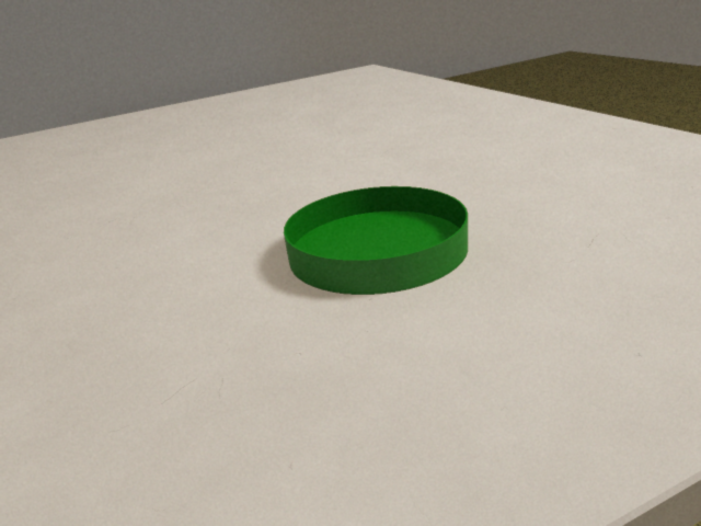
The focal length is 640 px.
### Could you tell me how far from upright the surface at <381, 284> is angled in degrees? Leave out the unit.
1

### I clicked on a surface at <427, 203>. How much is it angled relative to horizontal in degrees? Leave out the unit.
89

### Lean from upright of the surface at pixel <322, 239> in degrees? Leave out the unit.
90

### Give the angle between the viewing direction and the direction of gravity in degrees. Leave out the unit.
64

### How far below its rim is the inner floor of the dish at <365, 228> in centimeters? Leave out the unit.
2.1

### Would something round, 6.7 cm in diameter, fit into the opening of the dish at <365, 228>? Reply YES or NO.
YES

